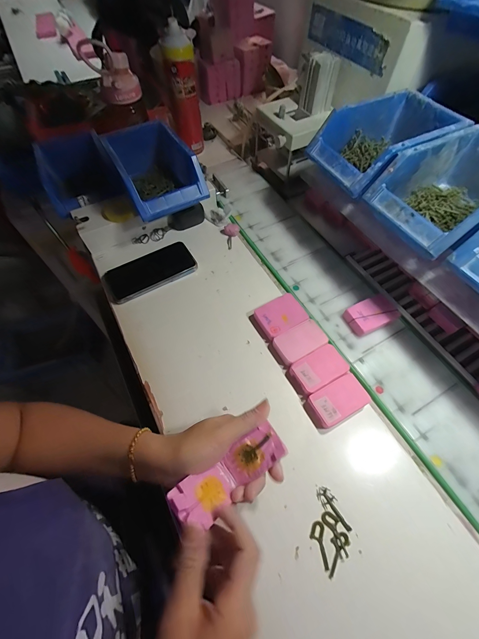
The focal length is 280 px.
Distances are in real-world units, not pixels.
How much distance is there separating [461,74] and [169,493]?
720 mm

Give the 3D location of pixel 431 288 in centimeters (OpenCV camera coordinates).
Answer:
(23.2, -3.8, 33.3)

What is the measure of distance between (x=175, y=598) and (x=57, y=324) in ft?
4.421

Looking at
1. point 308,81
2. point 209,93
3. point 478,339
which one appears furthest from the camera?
point 209,93

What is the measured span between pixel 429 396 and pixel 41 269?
1.272 m

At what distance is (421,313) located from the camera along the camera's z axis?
43.6cm

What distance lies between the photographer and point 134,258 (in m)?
0.483

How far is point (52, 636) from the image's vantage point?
199mm

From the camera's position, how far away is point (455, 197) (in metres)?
0.380

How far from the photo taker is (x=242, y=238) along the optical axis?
1.703 feet

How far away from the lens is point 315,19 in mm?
506

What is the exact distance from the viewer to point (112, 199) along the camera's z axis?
0.507m

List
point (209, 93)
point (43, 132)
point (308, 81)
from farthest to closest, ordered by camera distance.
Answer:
point (209, 93) → point (43, 132) → point (308, 81)

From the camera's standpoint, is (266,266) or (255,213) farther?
(255,213)

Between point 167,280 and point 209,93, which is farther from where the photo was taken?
point 209,93

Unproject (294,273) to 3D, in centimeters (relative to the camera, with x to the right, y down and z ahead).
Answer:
(9.3, -7.7, 46.5)

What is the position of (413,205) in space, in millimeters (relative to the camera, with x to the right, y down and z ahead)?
(235, -154, 374)

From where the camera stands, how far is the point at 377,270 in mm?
482

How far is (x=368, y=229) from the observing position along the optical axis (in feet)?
1.266

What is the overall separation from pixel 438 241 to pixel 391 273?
178 millimetres

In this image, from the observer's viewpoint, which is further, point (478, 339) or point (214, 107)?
point (214, 107)

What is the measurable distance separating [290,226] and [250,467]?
417mm

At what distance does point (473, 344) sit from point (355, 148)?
34.3cm
